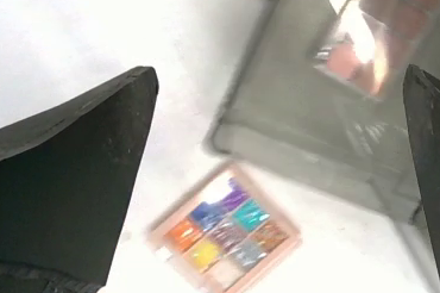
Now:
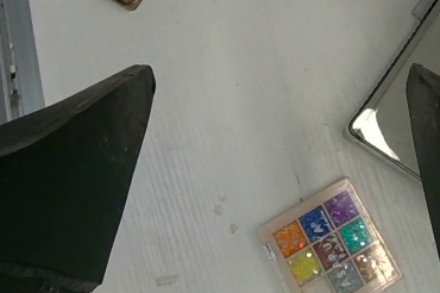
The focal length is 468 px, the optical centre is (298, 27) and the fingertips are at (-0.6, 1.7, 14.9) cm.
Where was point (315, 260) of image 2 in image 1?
[214, 246]
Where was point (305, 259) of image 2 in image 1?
[204, 247]
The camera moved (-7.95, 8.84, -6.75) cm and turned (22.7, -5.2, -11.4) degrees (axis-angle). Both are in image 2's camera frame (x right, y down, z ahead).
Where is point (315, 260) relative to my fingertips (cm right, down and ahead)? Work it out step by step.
Match in image 1: (214, 246)
Lens distortion: small
With the camera's turn undone = (214, 246) rotated by (-22.7, 5.2, 11.4) degrees = (161, 505)
Shift in y = 505 − 260 = 245 px
Pixels from centre = 505 − 27 = 478 px
Depth = (focal length × move down − pixels from centre × move ahead) / shift = (468 × 8.84 − 478 × (-6.75)) / 245 = (4137.12 − (-3226.5)) / 245 = 7363.62 / 245 = 30.1 cm
Right of the camera = (x − centre x) × depth / focal length = (315 − 298) × 30.1 / 468 = 1.1 cm
Down from the camera = (y − centre y) × depth / focal length = (260 − 27) × 30.1 / 468 = 15.0 cm
Offset = (right, down, depth) − fingertips = (1.1, 15.0, 30.1) − (-0.6, 1.7, 14.9) = (1.7, 13.3, 15.2) cm
Between the fingers? no
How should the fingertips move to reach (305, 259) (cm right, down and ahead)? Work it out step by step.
Match in image 1: (204, 247)
Lens distortion: small
With the camera's turn undone = (204, 247) rotated by (-22.7, 5.2, 11.4) degrees = (148, 503)
Shift in y = 503 − 259 = 244 px
Pixels from centre = 503 − 27 = 476 px
Depth = (focal length × move down − pixels from centre × move ahead) / shift = (468 × 8.84 − 476 × (-6.75)) / 244 = (4137.12 − (-3213)) / 244 = 7350.12 / 244 = 30.1 cm
Right of the camera = (x − centre x) × depth / focal length = (305 − 298) × 30.1 / 468 = 0.5 cm
Down from the camera = (y − centre y) × depth / focal length = (259 − 27) × 30.1 / 468 = 14.9 cm
Offset = (right, down, depth) − fingertips = (0.5, 14.9, 30.1) − (-0.6, 1.7, 14.9) = (1.1, 13.2, 15.2) cm
Between the fingers? no
